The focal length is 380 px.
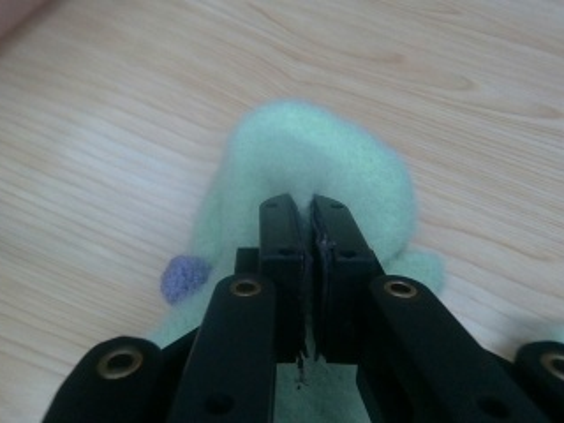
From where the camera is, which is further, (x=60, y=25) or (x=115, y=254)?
(x=60, y=25)

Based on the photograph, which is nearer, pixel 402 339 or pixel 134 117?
pixel 402 339

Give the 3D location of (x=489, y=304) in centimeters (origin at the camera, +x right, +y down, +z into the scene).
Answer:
(8.5, 3.8, 16.2)

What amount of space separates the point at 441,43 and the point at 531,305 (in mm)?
160

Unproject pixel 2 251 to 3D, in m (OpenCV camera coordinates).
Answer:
(-0.111, 0.016, 0.145)

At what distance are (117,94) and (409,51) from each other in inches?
6.60

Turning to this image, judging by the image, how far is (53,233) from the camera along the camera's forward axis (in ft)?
0.496

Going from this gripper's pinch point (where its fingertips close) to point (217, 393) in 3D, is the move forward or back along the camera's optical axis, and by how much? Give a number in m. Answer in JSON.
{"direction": "back", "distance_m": 0.065}

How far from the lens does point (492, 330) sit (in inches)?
6.16

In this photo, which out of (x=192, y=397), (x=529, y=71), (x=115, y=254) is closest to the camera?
(x=192, y=397)

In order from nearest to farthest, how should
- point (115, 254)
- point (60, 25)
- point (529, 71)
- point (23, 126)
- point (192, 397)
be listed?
point (192, 397) → point (115, 254) → point (23, 126) → point (60, 25) → point (529, 71)

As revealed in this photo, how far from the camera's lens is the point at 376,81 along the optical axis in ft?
0.704

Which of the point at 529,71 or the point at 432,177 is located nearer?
the point at 432,177

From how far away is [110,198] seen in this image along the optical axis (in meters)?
0.161

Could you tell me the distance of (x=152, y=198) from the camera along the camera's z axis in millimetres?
164

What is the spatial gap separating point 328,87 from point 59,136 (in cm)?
13.7

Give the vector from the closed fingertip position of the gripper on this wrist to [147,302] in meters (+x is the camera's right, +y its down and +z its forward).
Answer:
(-0.054, 0.028, 0.030)

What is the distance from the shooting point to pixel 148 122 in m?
0.183

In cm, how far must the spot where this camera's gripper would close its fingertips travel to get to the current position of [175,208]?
7.1

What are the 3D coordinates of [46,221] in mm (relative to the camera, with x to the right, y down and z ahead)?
(-97, 4, 153)

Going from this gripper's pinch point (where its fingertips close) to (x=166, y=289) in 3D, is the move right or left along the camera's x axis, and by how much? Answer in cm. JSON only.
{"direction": "left", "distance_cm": 4.7}

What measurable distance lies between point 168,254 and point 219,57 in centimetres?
11.7

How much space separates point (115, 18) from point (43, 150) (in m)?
0.096

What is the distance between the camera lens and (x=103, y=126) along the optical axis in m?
0.178

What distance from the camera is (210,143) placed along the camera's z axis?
18.1 cm

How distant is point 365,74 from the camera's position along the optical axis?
21.6 cm
